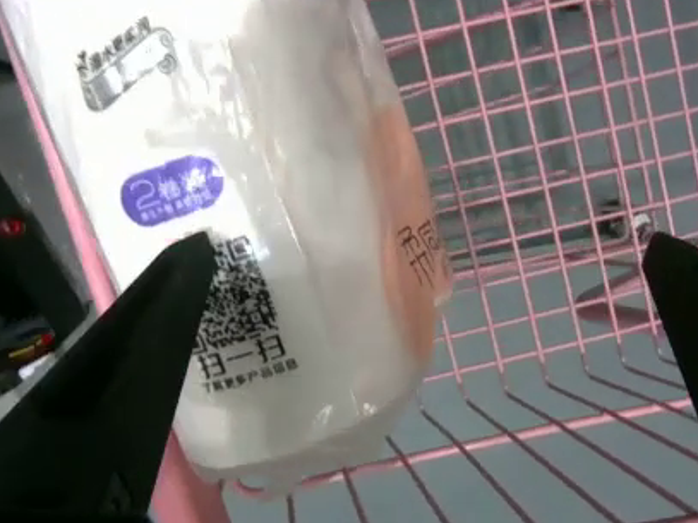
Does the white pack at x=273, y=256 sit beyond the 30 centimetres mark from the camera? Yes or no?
No

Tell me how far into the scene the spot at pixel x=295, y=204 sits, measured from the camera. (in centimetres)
13.5

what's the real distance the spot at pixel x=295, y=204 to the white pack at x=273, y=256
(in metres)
0.013

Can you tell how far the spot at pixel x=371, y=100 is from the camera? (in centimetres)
18.3

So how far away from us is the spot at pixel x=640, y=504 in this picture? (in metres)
0.921

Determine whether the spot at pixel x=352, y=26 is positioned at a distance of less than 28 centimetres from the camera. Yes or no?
Yes

